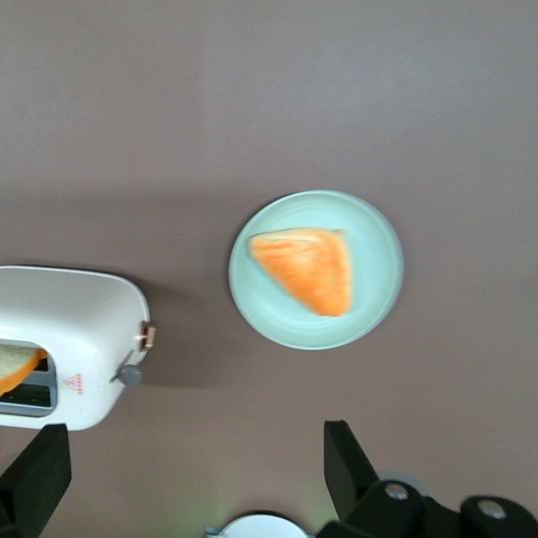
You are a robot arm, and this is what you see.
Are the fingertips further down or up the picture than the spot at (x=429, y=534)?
up

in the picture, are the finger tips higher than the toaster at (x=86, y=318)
no

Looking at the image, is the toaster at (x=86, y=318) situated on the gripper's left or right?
left

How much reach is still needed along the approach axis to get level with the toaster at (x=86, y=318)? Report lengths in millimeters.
281

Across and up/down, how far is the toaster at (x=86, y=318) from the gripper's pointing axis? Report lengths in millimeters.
135 left and 32 down

